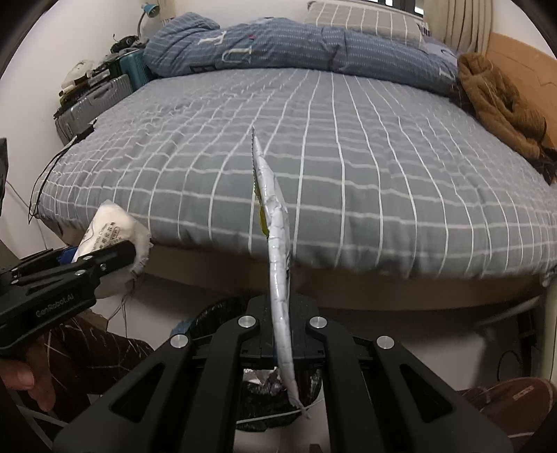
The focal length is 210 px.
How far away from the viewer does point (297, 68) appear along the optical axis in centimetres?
73.2

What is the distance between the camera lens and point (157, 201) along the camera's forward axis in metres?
0.24

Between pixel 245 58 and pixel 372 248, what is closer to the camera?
pixel 372 248

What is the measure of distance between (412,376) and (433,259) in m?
0.21

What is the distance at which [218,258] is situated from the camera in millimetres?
306

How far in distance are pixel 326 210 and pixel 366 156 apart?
114 mm

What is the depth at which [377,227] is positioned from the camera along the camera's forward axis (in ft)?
0.71

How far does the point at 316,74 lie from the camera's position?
0.68 m

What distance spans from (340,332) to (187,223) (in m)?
0.22

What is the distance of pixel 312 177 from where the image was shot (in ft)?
0.78

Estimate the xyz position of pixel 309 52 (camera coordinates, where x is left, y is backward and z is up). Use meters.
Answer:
(-0.105, -0.655, 0.710)

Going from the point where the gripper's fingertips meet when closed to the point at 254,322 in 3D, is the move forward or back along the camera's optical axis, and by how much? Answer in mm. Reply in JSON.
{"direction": "back", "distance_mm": 53}

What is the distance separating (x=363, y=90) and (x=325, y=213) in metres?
0.56

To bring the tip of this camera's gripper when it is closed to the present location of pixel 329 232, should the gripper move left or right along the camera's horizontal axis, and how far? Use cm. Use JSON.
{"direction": "right", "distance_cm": 4.7}

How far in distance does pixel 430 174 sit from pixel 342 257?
19.0 cm

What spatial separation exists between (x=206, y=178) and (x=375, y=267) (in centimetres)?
22.7

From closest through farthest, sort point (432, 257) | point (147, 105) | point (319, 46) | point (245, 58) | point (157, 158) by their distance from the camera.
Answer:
point (432, 257)
point (157, 158)
point (147, 105)
point (319, 46)
point (245, 58)

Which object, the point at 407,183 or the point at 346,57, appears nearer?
the point at 407,183

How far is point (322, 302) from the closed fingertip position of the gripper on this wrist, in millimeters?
287

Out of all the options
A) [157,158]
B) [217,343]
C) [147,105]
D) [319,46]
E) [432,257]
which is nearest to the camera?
[217,343]

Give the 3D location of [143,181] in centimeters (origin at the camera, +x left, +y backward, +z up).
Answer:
(20.3, -25.7, 6.6)

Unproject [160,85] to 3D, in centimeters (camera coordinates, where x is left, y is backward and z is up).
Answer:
(60.5, -75.3, 69.7)

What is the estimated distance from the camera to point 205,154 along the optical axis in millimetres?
278

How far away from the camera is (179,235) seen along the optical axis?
0.805 ft

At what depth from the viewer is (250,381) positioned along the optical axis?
0.48m

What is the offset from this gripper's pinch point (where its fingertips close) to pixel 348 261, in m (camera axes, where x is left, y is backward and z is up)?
(-0.071, -0.101, -0.002)

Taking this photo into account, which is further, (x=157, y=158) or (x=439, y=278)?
(x=157, y=158)
